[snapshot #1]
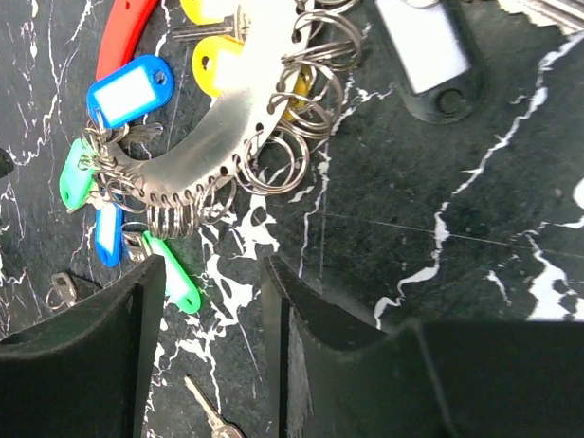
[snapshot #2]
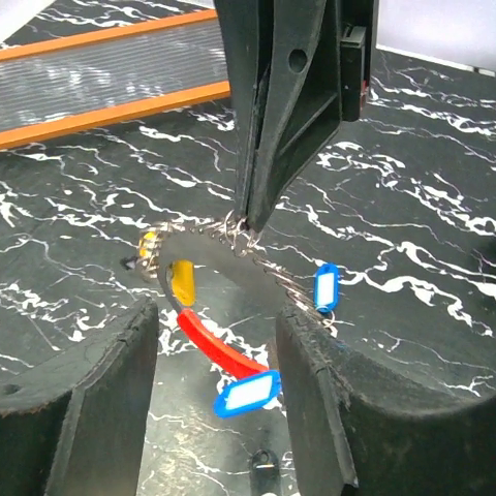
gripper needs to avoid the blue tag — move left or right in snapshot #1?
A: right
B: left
A: right
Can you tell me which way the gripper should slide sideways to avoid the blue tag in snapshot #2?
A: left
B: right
A: left
